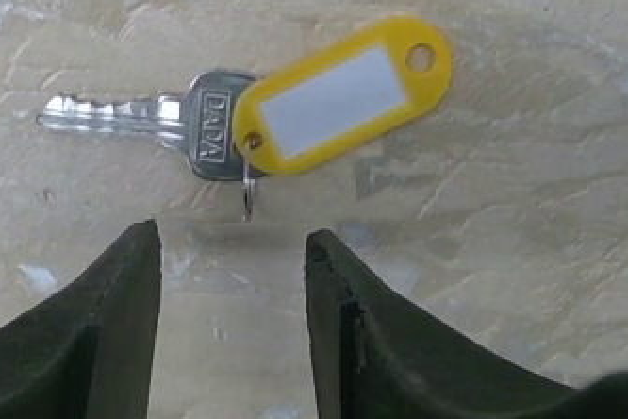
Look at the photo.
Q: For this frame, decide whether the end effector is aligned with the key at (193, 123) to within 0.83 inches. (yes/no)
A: yes
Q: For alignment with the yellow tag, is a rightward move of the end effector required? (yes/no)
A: yes
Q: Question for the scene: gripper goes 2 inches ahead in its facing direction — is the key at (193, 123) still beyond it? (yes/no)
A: no
